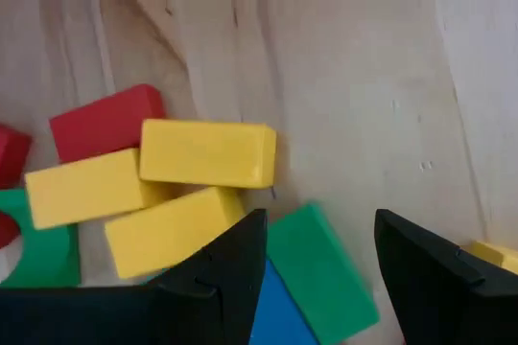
In a copy of this image mirrored top-to-bottom, is the green block at <307, 254> to the right or left of the red block at <96, 129>? right
If the robot finishes with the red block at <96, 129> and moves on to the green block at <307, 254>, is its sideways motion in the image to the left or right? right
Would a line sliding down from the top of the photo reach the green block at <307, 254> before the yellow block at <211, 153>? no
